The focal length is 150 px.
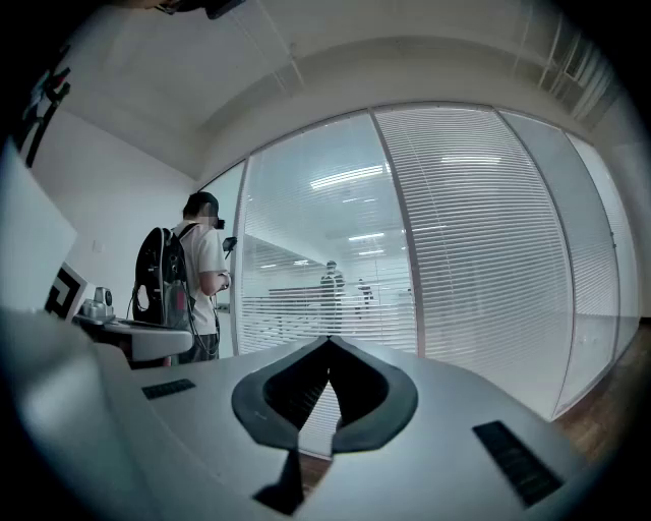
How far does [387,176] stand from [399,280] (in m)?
0.474

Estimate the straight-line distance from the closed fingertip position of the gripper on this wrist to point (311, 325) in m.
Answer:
0.620

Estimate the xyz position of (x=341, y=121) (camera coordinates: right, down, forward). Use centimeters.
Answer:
(9.7, -87.6, 79.0)

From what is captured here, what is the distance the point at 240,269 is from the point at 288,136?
0.972 metres

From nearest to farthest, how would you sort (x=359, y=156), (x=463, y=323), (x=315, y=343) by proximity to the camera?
(x=315, y=343) < (x=463, y=323) < (x=359, y=156)

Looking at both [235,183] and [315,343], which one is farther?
[235,183]

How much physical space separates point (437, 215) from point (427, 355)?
22.00 inches

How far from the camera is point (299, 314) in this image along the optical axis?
2.291 ft

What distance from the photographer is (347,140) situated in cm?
74.8

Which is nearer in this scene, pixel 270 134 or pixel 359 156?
pixel 359 156

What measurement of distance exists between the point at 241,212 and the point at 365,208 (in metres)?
0.799

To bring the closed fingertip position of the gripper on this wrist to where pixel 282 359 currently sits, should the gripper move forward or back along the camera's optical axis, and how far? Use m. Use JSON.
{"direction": "back", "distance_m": 0.038}

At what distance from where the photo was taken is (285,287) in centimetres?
74.7

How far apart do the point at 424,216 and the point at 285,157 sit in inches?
35.49

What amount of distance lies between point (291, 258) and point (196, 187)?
1.613 meters

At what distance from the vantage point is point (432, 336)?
1.575 feet

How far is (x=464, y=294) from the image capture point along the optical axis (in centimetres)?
45.8

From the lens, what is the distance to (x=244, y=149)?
3.584ft

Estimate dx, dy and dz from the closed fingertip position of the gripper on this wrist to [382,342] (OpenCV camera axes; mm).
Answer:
(235, 284, 444)

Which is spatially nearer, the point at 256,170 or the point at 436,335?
the point at 436,335

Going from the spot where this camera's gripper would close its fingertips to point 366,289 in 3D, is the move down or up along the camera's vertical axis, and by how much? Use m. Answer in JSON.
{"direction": "down", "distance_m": 0.075}

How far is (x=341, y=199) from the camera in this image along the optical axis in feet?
2.318

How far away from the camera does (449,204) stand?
51.9 centimetres

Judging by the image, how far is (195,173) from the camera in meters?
1.423

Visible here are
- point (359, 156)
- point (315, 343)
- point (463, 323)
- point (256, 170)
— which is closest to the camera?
point (315, 343)

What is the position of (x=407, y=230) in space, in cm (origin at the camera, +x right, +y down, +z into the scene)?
(32.9, -11.3, 57.6)

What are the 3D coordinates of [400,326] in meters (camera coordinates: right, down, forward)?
(0.289, 0.265, 0.538)
